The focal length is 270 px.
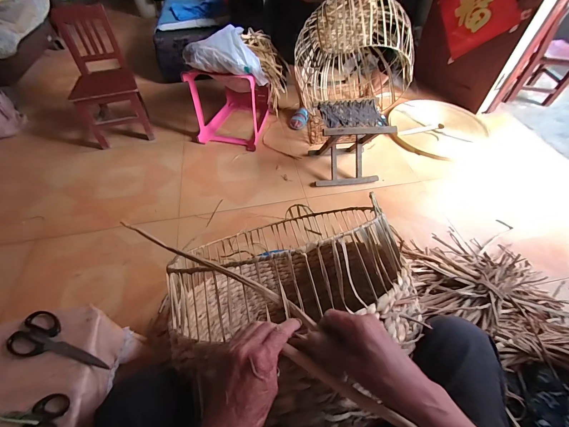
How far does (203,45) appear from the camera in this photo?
1.151 metres

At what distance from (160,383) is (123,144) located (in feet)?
4.762

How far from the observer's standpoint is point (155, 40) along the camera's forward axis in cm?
174.8

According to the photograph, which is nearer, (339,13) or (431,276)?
(431,276)

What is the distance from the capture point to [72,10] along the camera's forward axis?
130.7 cm

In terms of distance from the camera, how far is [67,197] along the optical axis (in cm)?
126.5

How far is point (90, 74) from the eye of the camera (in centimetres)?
140.4

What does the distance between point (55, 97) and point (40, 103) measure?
4.64 inches

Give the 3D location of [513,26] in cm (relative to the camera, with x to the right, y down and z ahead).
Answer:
(118.8, -97.1, 139.4)

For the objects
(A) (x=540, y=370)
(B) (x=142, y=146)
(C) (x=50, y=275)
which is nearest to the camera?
(A) (x=540, y=370)

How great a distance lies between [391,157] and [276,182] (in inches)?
26.16

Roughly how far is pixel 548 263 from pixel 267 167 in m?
1.253

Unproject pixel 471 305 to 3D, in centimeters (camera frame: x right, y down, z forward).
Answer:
(57.1, 28.1, 82.0)

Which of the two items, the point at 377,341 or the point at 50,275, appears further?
the point at 50,275

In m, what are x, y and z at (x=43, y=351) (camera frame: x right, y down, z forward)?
(-0.427, 0.244, 0.477)

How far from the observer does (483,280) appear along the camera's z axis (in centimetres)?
85.1

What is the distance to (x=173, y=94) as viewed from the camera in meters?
1.670

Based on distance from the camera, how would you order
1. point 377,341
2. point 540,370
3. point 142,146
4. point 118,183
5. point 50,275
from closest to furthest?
point 377,341 < point 540,370 < point 50,275 < point 118,183 < point 142,146

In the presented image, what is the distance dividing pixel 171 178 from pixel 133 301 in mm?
647

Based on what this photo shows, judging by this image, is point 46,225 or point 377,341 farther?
point 46,225

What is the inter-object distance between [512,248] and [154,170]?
5.491ft

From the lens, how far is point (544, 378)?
77.0 cm

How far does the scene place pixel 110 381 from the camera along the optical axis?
1.704ft
